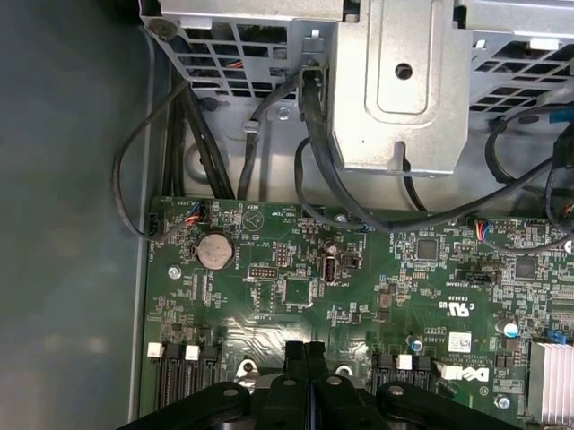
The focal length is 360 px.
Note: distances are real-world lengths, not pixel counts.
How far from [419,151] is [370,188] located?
0.095 metres

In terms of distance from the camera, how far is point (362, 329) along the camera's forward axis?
20.6cm

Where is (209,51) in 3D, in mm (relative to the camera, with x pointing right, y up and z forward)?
(-34, 75, 158)

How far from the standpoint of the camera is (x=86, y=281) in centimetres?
14.9

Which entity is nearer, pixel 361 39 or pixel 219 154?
pixel 361 39

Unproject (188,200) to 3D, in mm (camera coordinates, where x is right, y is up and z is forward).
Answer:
(-56, 11, 207)

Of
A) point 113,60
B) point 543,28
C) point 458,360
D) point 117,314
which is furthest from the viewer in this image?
point 458,360

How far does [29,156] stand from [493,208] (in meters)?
0.232

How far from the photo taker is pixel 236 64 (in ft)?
0.558

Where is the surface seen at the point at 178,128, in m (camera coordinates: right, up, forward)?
(-0.066, 0.056, 0.221)

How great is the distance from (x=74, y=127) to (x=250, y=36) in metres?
0.077

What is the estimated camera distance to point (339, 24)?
12.6 cm

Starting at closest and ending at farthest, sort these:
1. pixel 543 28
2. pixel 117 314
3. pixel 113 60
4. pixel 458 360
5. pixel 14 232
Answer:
1. pixel 14 232
2. pixel 543 28
3. pixel 113 60
4. pixel 117 314
5. pixel 458 360

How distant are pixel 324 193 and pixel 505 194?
3.90 inches

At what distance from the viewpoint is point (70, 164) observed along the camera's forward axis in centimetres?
13.2

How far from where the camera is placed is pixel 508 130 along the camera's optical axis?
222 mm

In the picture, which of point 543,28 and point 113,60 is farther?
point 113,60

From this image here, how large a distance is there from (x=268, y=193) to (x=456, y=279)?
0.122m

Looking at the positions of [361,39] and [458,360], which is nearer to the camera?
[361,39]

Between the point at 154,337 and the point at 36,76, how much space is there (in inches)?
5.87

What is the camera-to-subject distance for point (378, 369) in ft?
0.654

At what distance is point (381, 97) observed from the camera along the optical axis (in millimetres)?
125

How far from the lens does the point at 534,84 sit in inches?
6.70
